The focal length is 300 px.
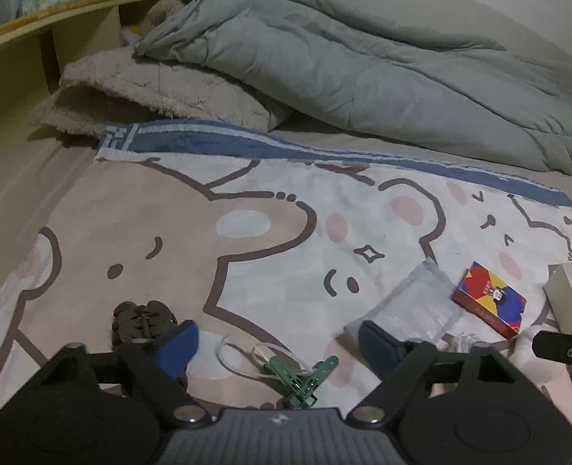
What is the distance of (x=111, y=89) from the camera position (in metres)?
0.407

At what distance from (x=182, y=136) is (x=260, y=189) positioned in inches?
6.52

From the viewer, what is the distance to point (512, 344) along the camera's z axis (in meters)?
0.250

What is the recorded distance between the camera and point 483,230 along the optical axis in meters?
0.372

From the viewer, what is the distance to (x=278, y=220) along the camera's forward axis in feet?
1.213

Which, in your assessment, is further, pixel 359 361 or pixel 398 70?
pixel 398 70

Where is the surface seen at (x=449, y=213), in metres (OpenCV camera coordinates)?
(0.228, -0.029, 0.379)

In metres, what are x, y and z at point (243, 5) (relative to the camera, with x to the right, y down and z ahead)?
(-0.077, -0.444, 0.460)

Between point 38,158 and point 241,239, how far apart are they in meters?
0.460

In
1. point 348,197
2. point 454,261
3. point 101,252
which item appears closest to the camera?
point 101,252

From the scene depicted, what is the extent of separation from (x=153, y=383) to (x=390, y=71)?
2.233 feet

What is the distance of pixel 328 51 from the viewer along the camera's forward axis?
0.530 metres

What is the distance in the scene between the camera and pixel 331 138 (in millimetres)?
572

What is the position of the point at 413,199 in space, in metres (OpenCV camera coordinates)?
(0.174, -0.046, 0.388)

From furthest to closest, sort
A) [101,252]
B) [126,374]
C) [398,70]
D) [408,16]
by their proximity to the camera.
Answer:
[408,16]
[398,70]
[101,252]
[126,374]

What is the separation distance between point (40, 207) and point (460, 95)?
84.3 centimetres

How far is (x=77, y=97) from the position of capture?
45.0cm

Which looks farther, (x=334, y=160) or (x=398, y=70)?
(x=398, y=70)

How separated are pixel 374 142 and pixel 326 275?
36.4 centimetres

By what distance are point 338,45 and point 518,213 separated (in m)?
0.491

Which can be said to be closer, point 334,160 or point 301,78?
point 334,160

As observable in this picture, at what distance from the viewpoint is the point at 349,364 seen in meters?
0.244

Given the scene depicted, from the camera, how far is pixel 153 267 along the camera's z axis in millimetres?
305
